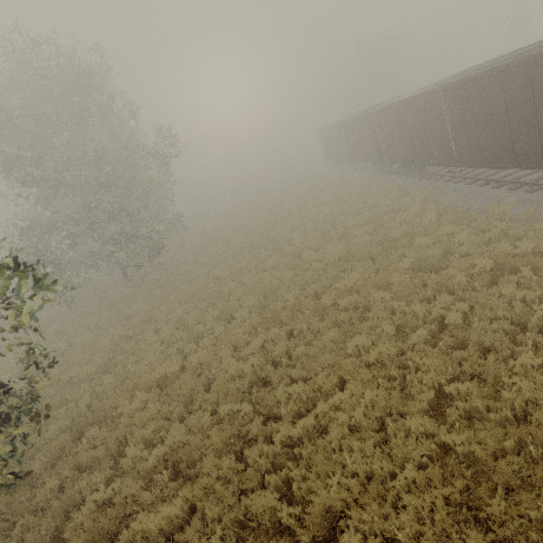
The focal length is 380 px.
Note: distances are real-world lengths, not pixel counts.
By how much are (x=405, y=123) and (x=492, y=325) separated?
15.4 meters

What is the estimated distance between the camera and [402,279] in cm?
1181

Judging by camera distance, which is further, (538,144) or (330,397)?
(538,144)

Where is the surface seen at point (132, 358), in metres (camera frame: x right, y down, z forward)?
(-5.17, 3.22, 14.57)

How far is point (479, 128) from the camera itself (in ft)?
47.0

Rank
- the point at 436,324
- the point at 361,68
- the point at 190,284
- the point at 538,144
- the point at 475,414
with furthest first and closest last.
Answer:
the point at 361,68, the point at 190,284, the point at 538,144, the point at 436,324, the point at 475,414

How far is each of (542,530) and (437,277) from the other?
6.96 m

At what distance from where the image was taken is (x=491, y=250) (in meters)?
11.7

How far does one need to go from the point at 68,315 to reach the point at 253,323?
54.0 feet

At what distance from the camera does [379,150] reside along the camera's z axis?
26490 millimetres

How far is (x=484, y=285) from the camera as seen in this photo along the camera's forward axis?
10.1 meters

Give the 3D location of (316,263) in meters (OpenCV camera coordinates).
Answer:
(1.90, -0.38, 15.69)

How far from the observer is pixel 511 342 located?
8134mm

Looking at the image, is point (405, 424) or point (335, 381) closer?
point (405, 424)

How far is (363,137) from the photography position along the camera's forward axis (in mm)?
28064

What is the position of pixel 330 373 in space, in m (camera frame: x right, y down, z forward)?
(1.46, 2.48, 9.27)

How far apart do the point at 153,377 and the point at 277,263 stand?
8200 mm

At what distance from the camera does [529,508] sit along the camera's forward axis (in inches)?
204

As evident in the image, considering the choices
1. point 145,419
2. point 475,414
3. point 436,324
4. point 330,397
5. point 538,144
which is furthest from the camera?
point 538,144

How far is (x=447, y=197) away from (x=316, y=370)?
41.9ft

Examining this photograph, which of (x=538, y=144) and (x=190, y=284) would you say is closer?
(x=538, y=144)
